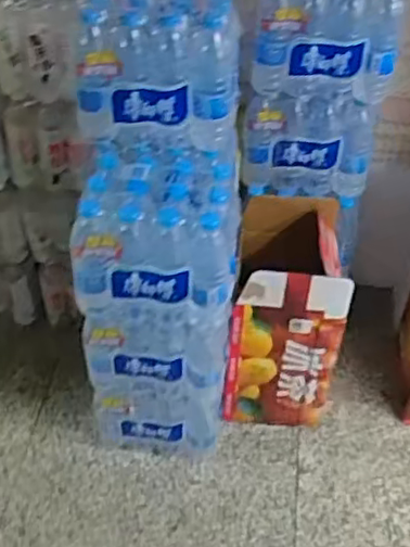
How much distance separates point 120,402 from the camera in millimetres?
1370

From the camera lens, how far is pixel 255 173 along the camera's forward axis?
1.419 meters

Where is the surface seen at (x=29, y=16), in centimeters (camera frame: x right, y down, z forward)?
(-30.7, -45.1, 116.1)

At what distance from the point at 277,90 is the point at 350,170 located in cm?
23.2

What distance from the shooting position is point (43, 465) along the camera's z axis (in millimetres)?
1479

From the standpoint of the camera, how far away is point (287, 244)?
4.845 ft

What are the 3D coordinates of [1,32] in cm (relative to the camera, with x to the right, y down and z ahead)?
(-36.5, -43.4, 118.9)

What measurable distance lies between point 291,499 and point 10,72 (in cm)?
101.7

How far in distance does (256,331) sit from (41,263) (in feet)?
1.861

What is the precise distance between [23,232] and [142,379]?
0.473 m

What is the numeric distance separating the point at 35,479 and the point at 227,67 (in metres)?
0.935

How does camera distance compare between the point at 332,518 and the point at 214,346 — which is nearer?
the point at 214,346

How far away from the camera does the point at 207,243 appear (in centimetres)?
108.2

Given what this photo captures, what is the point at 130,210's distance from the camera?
104.9 cm

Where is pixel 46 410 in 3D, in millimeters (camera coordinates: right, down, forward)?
(-368, 313, 1592)

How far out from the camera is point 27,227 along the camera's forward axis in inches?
59.08

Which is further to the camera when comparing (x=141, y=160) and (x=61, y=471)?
(x=61, y=471)

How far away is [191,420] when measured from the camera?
1376 mm

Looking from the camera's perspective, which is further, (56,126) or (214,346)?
(56,126)

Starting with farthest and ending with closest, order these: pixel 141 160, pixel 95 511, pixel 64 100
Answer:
pixel 95 511 > pixel 64 100 > pixel 141 160

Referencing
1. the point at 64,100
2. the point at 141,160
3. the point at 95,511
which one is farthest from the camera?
the point at 95,511

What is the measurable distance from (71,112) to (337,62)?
1.688ft

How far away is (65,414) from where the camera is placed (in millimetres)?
1586
